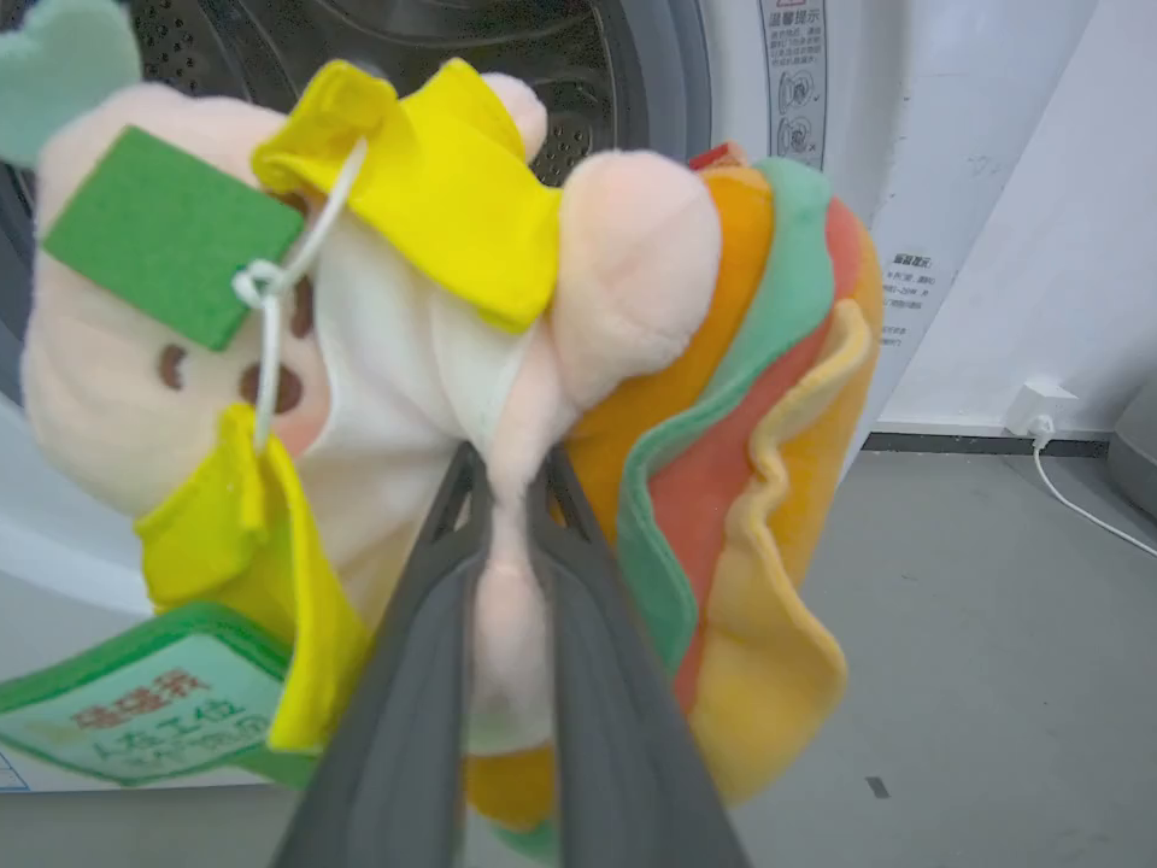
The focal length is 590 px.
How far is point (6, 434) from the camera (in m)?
0.279
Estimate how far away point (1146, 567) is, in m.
0.905
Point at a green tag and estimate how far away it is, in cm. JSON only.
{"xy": [164, 224], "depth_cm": 8.2}
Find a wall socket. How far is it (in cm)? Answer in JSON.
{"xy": [1041, 399], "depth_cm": 104.0}
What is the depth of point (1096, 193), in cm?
85.9
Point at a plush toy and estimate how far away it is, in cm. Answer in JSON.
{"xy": [329, 303], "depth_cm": 9.0}
